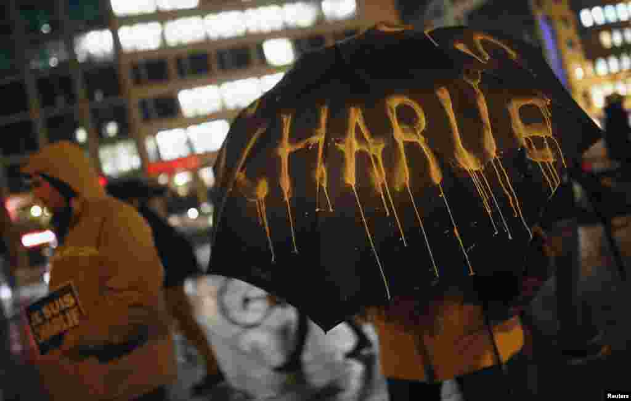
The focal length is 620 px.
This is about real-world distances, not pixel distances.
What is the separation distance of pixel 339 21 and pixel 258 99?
228 ft

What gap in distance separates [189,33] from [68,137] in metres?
16.7

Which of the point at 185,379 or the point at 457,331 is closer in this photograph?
the point at 457,331

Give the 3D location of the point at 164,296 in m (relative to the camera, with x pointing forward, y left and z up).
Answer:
(6.50, 1.59, -1.01)

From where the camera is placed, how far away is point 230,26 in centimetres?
6588

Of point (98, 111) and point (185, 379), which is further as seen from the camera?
point (98, 111)

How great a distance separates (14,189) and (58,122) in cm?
776

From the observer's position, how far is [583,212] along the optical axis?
21.5 ft

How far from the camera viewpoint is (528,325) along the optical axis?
3.23m

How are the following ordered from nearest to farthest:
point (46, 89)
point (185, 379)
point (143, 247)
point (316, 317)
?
point (316, 317), point (143, 247), point (185, 379), point (46, 89)

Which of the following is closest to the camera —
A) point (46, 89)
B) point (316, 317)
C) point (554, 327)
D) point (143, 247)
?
point (316, 317)

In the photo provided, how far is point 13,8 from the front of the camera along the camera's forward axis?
5931 centimetres

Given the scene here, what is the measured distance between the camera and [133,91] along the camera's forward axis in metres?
62.0

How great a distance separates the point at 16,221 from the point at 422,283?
56204mm

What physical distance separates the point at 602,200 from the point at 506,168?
284 centimetres

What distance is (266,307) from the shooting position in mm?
9750

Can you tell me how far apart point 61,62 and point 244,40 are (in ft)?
60.3

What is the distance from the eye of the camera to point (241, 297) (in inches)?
423

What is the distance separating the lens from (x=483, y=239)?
202cm

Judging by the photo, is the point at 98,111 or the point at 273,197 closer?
the point at 273,197

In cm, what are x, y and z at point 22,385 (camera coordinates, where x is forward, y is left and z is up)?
(788, 374, -236)

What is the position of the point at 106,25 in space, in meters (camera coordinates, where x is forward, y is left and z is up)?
(61.66, 20.90, 17.48)

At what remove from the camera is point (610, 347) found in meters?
4.88
